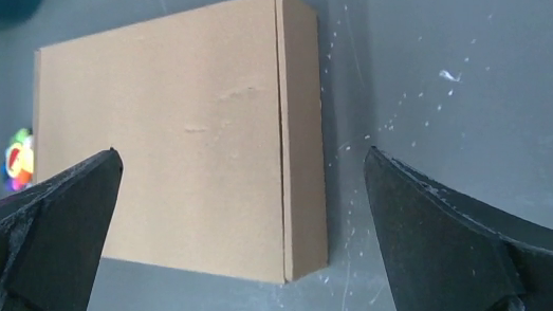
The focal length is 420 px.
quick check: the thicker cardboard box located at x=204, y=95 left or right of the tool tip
left
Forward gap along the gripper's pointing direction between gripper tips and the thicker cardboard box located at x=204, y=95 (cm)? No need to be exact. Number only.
11
